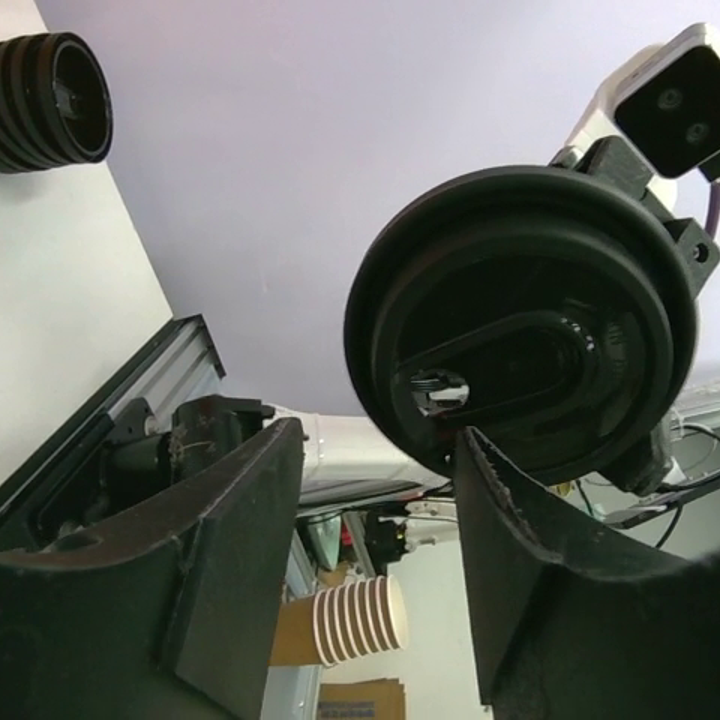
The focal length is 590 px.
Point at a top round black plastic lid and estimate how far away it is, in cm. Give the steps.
Location: (521, 303)
Edges: (346, 309), (693, 335)
Size in the image = √((693 - 346)² + (335 - 309)²) = 348 px
True size ≈ 8.3 cm
Depth = focal length × true size / size in the image = 590 × 8.3 / 348 = 14.1 cm
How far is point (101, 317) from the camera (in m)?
0.568
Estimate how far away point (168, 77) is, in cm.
66.3
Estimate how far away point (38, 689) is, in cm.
5.0
